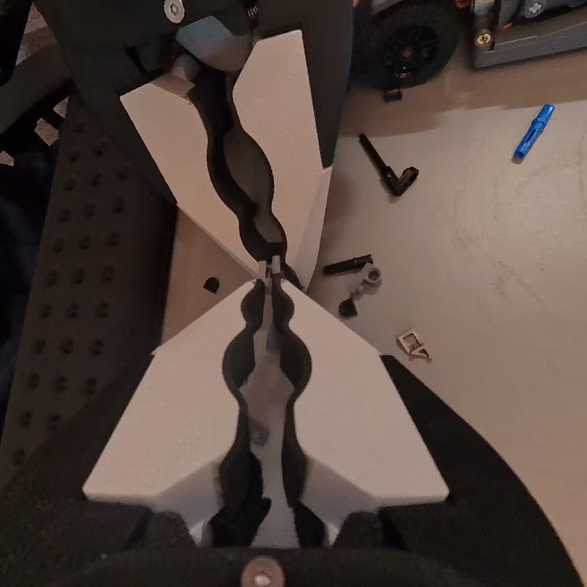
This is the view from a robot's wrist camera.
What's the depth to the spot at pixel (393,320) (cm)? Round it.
About 18 cm.
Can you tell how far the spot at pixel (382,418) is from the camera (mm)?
About 78 mm.
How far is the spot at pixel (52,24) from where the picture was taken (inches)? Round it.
About 5 in.
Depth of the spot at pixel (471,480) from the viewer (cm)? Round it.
About 7 cm.
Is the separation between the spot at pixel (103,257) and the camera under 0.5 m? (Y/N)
Y.
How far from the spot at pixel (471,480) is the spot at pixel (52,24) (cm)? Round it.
About 17 cm.
